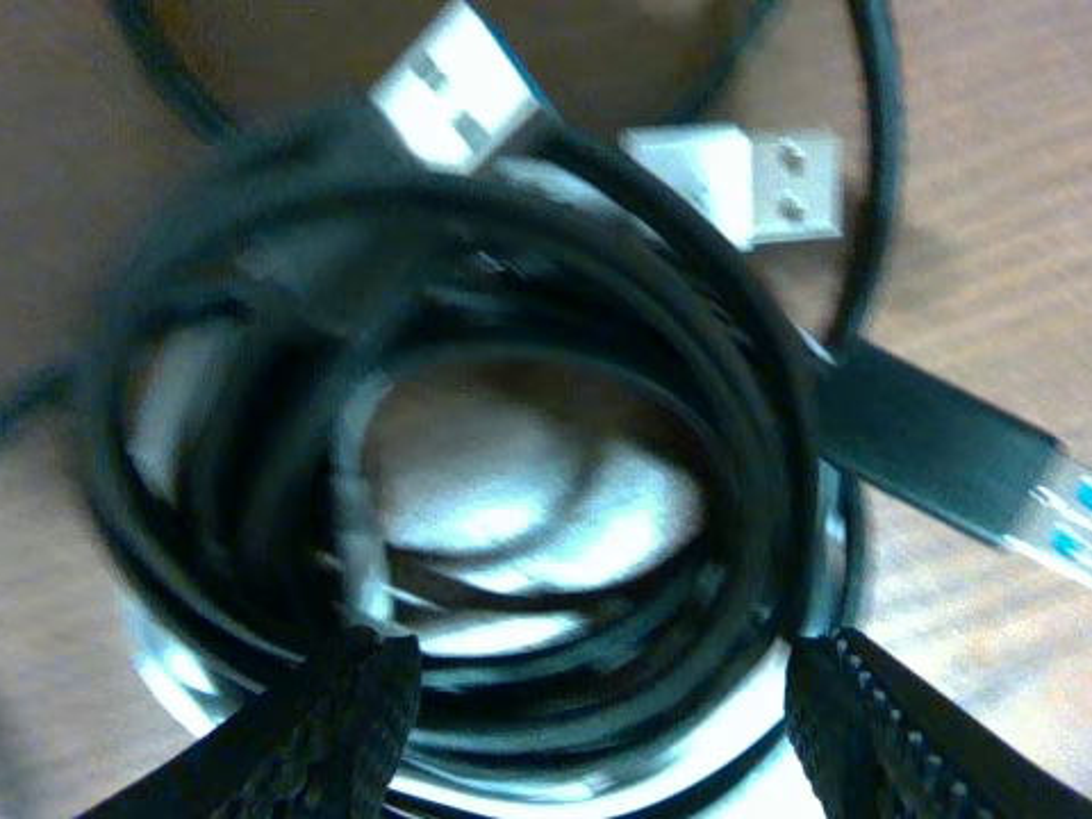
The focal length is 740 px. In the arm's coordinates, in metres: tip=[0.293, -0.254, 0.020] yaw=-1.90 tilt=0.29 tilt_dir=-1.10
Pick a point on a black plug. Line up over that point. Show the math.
Black plug: at (965, 456)
Where the gripper would land: (564, 571)
Offset right in the picture: about 0.067 m
Offset up in the picture: about 0.019 m
Picture right, in the arm's axes = (cos(yaw), sin(yaw)) = (cos(-1.90), sin(-1.90)) = (-0.323, -0.946)
Picture up, in the arm's axes = (-sin(yaw), cos(yaw)) = (0.946, -0.323)
Move = offset right * picture right + offset up * picture up = 0.067 * (-0.323, -0.946) + 0.019 * (0.946, -0.323) = (-0.004, -0.070) m
Target = tip + move = (0.293, -0.254) + (-0.004, -0.070) = (0.289, -0.324) m
Length of the move = sqrt((-0.004)^2 + (-0.070)^2) = 0.070 m
Lined up already (within 0.02 m)? 0.070 >= 0.02, so no
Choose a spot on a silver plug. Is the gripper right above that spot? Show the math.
Silver plug: at (451, 83)
Where the gripper would land: (564, 571)
Offset right in the picture: about -0.014 m
Offset up in the picture: about 0.073 m
Picture right, in the arm's axes = (cos(yaw), sin(yaw)) = (cos(-1.90), sin(-1.90)) = (-0.323, -0.946)
Picture up, in the arm's axes = (-sin(yaw), cos(yaw)) = (0.946, -0.323)
Move = offset right * picture right + offset up * picture up = -0.014 * (-0.323, -0.946) + 0.073 * (0.946, -0.323) = (0.074, -0.010) m
Target = tip + move = (0.293, -0.254) + (0.074, -0.010) = (0.367, -0.264) m
Length of the move = sqrt(0.074^2 + (-0.010)^2) = 0.075 m
Lined up (within 0.02 m)? 0.075 >= 0.02, so no
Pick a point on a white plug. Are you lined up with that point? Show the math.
White plug: at (749, 187)
Where the gripper would land: (564, 571)
Offset right in the picture: about 0.028 m
Offset up in the picture: about 0.061 m
Picture right, in the arm's axes = (cos(yaw), sin(yaw)) = (cos(-1.90), sin(-1.90)) = (-0.323, -0.946)
Picture up, in the arm's axes = (-sin(yaw), cos(yaw)) = (0.946, -0.323)
Move = offset right * picture right + offset up * picture up = 0.028 * (-0.323, -0.946) + 0.061 * (0.946, -0.323) = (0.049, -0.046) m
Target = tip + move = (0.293, -0.254) + (0.049, -0.046) = (0.342, -0.300) m
Length of the move = sqrt(0.049^2 + (-0.046)^2) = 0.067 m
Lined up (within 0.02 m)? 0.067 >= 0.02, so no
